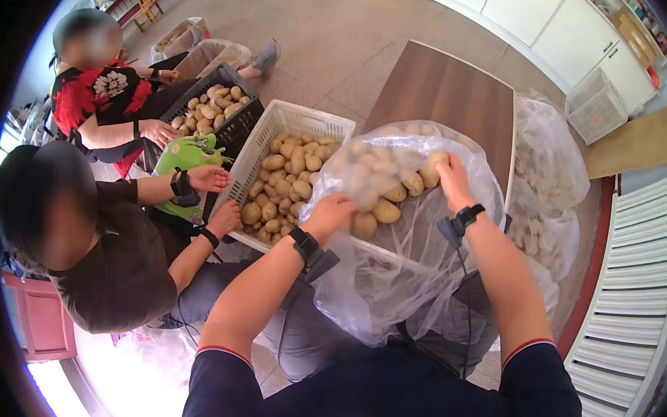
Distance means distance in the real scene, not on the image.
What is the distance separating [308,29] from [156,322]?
179.9cm

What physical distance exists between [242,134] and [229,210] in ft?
1.229

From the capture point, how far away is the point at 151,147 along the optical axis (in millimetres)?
740

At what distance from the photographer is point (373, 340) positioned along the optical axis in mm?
426

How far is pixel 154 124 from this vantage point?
64.0 cm

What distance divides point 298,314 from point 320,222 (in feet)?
0.632

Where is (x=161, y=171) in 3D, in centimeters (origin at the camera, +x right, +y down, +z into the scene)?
(-52.1, -11.0, 56.2)

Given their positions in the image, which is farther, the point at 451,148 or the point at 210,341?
the point at 451,148

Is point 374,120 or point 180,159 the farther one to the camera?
point 374,120

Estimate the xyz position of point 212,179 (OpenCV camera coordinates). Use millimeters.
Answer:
(-353, -83, 619)

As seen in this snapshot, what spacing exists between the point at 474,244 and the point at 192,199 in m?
0.668

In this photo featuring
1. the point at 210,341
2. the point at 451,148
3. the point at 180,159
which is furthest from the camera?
the point at 180,159

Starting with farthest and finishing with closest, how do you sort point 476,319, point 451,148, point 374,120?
point 374,120
point 451,148
point 476,319

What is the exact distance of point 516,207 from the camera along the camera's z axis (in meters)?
0.796

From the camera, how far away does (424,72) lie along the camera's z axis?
0.756 meters

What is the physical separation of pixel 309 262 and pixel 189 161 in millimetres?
464

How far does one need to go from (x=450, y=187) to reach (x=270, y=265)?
0.371 meters

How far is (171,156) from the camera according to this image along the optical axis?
1.849 ft

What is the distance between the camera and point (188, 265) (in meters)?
0.469

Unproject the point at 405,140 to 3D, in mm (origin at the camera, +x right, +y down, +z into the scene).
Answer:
(182, -175, 569)

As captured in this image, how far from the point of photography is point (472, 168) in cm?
45.6

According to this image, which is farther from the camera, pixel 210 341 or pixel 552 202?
pixel 552 202

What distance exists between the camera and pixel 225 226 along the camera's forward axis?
0.623 meters
